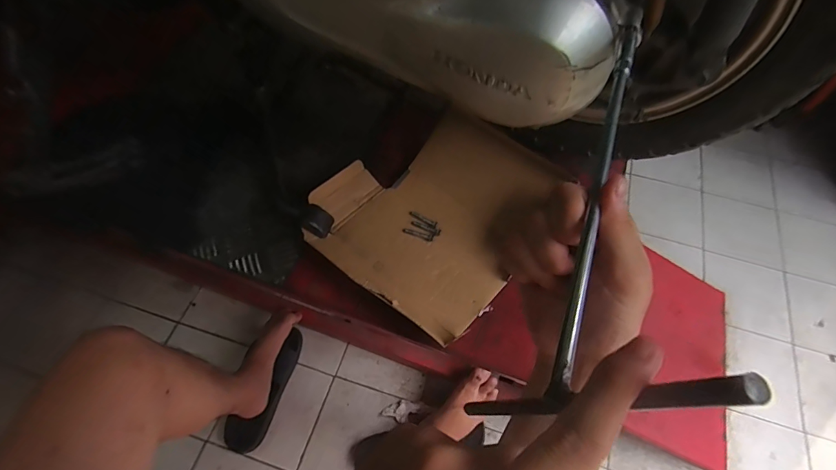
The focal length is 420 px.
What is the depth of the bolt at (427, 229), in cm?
56.4
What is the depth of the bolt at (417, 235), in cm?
56.0
